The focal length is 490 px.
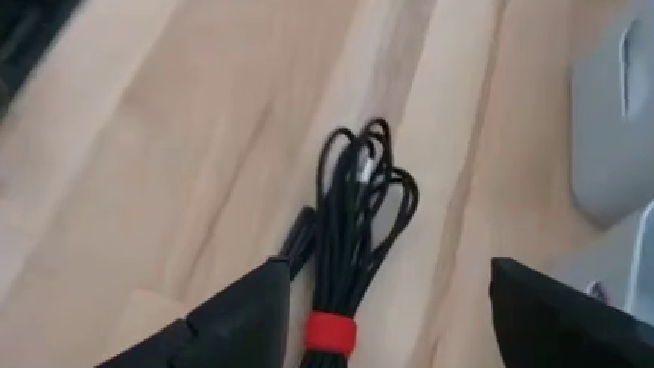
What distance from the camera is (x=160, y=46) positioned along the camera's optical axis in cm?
26.4

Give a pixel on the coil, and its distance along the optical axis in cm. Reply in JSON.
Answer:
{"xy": [342, 245], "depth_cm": 22.4}

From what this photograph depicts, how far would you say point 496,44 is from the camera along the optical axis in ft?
1.020

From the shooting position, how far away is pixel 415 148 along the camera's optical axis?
271 mm

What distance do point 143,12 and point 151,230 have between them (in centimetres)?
12.2

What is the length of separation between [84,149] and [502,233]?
8.41 inches

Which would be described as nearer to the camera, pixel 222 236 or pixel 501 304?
pixel 501 304

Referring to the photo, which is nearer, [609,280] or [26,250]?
[609,280]

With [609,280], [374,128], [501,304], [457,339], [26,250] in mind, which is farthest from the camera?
[374,128]

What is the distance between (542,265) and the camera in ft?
0.849

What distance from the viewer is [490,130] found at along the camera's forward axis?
285 millimetres

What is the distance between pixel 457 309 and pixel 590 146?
0.118 metres

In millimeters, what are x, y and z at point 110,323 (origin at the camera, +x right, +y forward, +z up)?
(-92, 211, -59)

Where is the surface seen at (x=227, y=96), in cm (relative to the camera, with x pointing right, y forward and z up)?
(-5.2, 26.1, 4.6)

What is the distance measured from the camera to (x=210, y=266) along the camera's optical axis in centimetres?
22.7

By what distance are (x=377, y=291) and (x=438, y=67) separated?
14.1 centimetres

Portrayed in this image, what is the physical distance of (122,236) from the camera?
22.4 cm

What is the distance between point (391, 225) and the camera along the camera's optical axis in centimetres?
25.0
